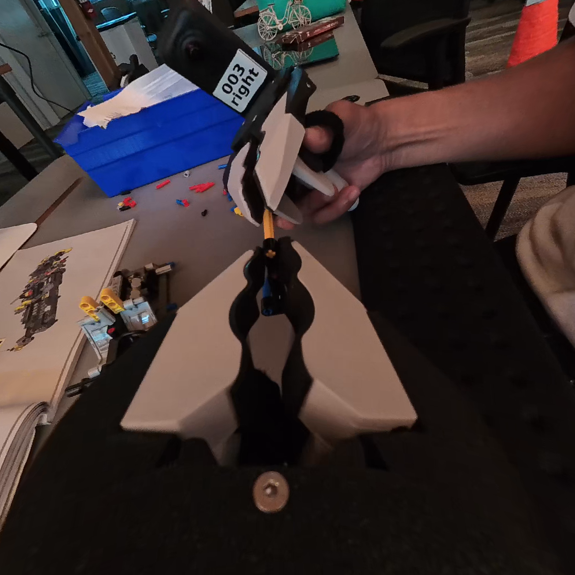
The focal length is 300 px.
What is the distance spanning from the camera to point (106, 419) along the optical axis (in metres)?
0.063

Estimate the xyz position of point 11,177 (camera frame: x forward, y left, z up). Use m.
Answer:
(2.900, 2.820, 1.121)

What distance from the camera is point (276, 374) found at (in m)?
0.216

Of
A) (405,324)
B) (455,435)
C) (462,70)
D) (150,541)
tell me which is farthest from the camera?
(462,70)

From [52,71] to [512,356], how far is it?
628.7 centimetres

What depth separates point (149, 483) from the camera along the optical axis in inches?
1.96

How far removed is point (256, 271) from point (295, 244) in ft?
0.076

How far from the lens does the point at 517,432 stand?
14.8 centimetres

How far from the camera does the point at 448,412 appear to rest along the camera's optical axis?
0.068 metres

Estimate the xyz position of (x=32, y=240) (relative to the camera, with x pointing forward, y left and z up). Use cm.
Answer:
(44.2, 39.6, 7.2)

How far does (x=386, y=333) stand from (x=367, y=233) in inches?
7.47

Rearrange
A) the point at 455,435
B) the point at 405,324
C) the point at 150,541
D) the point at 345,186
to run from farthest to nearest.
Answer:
the point at 345,186 > the point at 405,324 > the point at 455,435 > the point at 150,541

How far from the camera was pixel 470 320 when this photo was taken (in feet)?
0.625

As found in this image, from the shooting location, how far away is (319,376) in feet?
0.245

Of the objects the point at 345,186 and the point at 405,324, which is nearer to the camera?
the point at 405,324

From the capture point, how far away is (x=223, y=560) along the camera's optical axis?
1.66 inches

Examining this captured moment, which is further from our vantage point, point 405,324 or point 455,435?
point 405,324

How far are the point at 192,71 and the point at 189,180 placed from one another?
0.246 m

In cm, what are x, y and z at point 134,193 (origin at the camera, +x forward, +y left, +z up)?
(47.2, 25.0, 15.4)

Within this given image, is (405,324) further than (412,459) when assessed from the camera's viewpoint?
Yes

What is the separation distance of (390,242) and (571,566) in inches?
7.75

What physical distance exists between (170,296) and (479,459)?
0.923 feet

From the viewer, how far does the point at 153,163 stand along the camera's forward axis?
0.457 m
